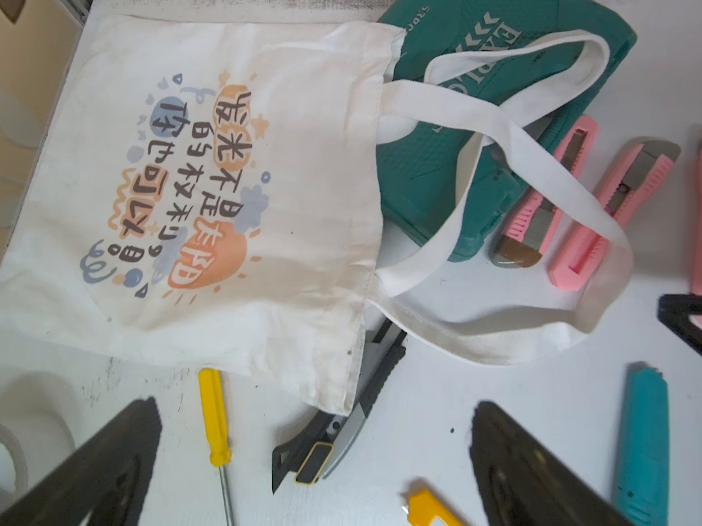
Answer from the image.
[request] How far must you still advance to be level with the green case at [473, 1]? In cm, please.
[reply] Approximately 29.1 cm.
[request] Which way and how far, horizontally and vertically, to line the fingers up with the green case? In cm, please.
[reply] 14.3 cm to the right and 12.3 cm up.
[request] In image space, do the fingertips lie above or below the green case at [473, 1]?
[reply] Below.
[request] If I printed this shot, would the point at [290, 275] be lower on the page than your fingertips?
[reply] No.
